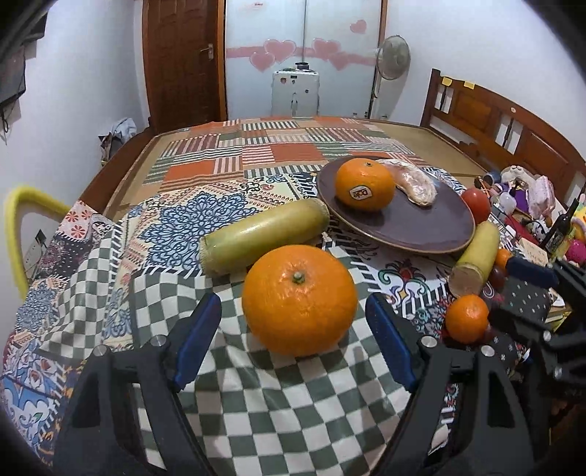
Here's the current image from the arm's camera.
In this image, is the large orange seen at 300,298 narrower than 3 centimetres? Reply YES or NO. NO
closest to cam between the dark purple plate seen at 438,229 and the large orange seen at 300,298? The large orange
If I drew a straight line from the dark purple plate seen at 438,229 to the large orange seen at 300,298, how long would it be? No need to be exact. 19 centimetres
